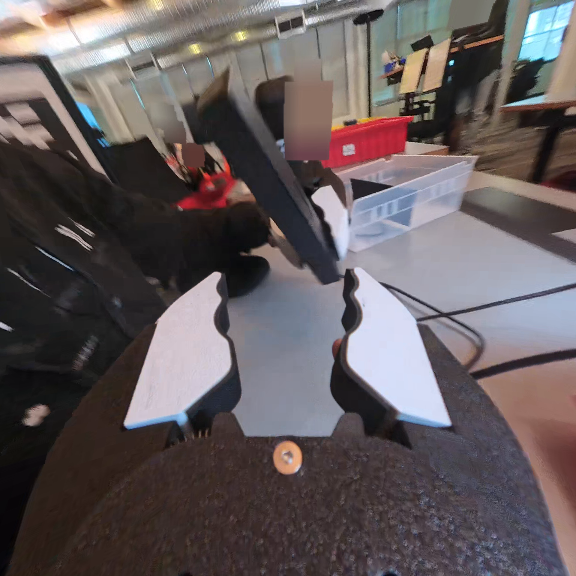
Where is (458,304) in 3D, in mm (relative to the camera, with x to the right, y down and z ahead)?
(214, 20, 303)

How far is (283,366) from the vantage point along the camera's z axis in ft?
0.915

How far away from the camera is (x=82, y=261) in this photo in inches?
11.26

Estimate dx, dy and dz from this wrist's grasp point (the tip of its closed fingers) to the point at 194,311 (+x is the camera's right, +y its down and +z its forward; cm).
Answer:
(-3.7, 1.8, -4.8)

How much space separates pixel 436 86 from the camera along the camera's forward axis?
2.155 m

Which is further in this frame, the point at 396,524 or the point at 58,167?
the point at 58,167

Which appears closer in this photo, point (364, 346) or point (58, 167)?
point (364, 346)

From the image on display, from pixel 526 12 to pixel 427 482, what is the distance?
658.4cm

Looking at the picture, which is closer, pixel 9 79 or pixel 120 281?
pixel 120 281

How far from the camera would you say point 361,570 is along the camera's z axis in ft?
0.121

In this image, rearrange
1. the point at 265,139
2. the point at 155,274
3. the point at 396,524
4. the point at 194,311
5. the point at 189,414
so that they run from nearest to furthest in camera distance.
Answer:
1. the point at 396,524
2. the point at 189,414
3. the point at 194,311
4. the point at 265,139
5. the point at 155,274

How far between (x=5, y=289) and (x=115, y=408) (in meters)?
0.260

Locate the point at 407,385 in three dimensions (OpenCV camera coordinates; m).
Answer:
(0.033, 0.027, 0.068)

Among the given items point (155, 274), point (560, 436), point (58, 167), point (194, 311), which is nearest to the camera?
point (194, 311)

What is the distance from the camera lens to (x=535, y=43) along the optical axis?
3.753 m

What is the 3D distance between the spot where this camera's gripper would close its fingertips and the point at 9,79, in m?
0.764

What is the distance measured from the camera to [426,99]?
3.327 m

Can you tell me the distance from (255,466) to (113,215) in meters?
0.424

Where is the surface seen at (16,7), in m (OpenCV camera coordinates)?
(-3.168, -3.266, 2.818)

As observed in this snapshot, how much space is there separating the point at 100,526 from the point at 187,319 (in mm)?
59

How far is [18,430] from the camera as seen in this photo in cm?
19.4

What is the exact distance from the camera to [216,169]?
6.531 ft

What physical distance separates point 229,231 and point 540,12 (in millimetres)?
6408

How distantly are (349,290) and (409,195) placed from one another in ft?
1.270

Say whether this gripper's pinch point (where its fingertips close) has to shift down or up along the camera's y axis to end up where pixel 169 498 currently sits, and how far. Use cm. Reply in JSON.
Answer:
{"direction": "down", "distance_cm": 4.7}

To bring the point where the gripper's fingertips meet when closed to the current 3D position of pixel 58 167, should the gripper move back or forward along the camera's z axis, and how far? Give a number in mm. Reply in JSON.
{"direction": "forward", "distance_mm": 167}

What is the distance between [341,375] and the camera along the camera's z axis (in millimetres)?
74
